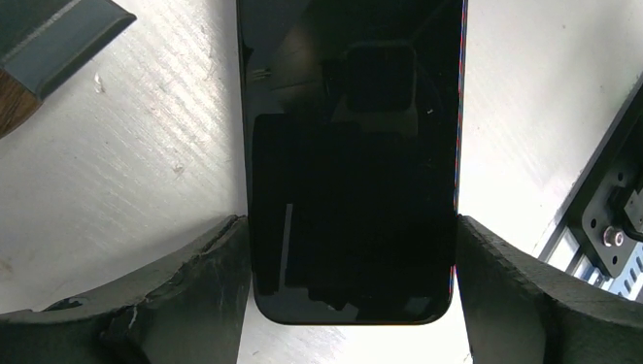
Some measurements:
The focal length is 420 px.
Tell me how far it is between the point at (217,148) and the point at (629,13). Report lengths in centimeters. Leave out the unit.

27.9

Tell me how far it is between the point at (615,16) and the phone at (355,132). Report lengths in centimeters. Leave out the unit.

22.4

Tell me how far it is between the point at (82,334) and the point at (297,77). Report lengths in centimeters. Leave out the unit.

9.9

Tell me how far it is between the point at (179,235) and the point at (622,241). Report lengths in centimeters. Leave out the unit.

26.7

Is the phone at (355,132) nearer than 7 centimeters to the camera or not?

nope

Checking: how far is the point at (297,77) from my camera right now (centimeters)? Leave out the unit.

14.0

